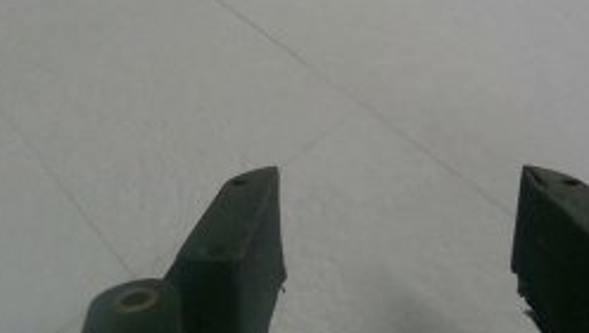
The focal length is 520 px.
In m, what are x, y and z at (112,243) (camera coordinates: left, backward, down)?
(0.053, -0.159, 0.023)

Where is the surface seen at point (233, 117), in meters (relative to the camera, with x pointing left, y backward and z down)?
(0.020, -0.185, -0.017)

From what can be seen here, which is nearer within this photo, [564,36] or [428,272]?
[428,272]

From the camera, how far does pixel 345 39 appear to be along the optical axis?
204 millimetres

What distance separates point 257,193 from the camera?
0.302 ft

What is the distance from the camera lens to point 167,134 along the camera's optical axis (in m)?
0.182

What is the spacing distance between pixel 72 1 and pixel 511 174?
19.2 centimetres

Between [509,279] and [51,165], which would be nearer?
[509,279]

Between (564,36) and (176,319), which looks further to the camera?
(564,36)

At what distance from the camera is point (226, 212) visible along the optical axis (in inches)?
3.35

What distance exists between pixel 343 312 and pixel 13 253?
0.099 metres

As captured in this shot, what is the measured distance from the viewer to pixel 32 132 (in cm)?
18.8

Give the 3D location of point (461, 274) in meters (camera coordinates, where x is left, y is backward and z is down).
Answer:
(-0.048, -0.143, 0.031)

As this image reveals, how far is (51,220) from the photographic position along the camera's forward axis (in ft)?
0.545

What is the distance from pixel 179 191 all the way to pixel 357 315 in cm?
6.9

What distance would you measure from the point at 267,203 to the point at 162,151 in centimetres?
9.6

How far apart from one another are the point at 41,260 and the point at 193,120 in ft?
0.210

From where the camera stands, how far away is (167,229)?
160mm

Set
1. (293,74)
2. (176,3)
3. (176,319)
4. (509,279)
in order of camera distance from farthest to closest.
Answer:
1. (176,3)
2. (293,74)
3. (509,279)
4. (176,319)

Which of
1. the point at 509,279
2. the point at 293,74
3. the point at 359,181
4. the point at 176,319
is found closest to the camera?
the point at 176,319

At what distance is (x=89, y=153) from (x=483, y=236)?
0.131m

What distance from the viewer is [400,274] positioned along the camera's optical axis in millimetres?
145

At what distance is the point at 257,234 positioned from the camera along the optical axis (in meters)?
0.083
